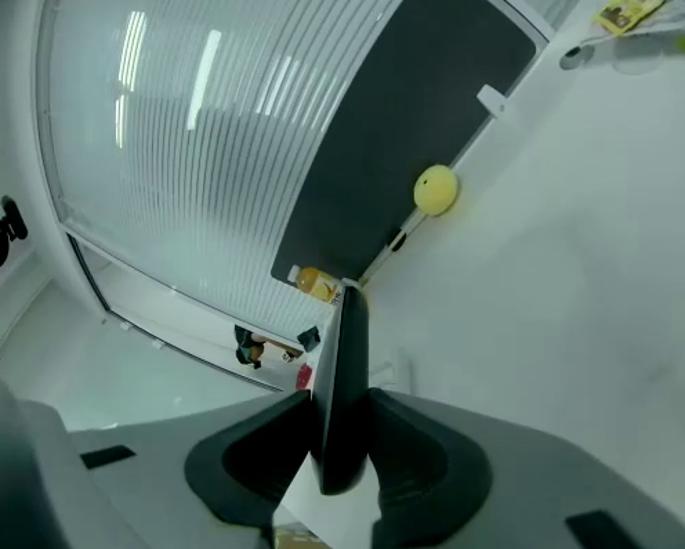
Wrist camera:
Which is closest to the camera between pixel [169, 371] and pixel [263, 332]? Return JSON. Answer: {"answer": "pixel [263, 332]"}
If I drew a straight line from pixel [162, 357] to pixel [518, 345], how long would it be? Give it in centimetres. Return JSON. Answer: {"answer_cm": 206.3}
Which sits closer to the camera, pixel [365, 127] or pixel [260, 271], in this frame? Return JSON. Answer: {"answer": "pixel [365, 127]"}
Give the 3D distance separating pixel [263, 332] and pixel [325, 104]. Give it in centimetres. Return JSON. Answer: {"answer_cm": 83.9}
How far does the camera sit from pixel [325, 104]? Give it in centimetres. Return JSON. Answer: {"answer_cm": 34.5}
How much extra distance from the camera does pixel [162, 357] have compared with pixel [518, 345]? Give it in centimetres. Return JSON. Answer: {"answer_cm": 114.4}
Measure pixel [365, 127] to pixel [260, 271], straight line. Give it in centimetres. Return JSON. Answer: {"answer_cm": 49.4}
